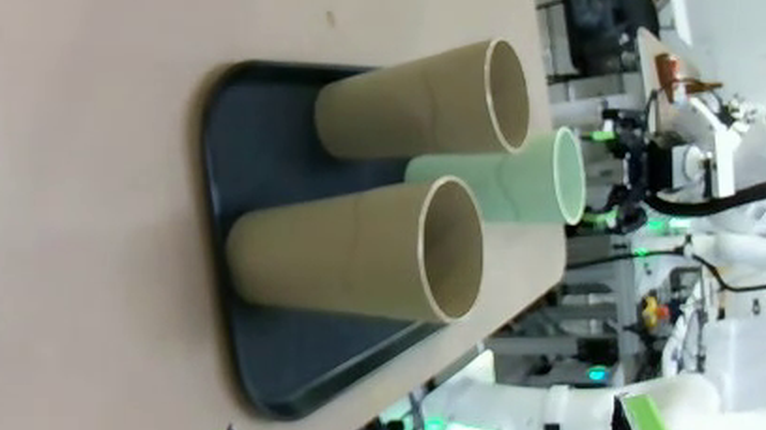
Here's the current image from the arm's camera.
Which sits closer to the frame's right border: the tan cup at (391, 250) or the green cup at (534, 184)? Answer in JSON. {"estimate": "the green cup"}
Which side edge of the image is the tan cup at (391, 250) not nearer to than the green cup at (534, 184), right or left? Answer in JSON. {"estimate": "right"}
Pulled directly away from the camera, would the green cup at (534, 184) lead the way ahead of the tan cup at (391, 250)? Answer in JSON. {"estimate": "yes"}
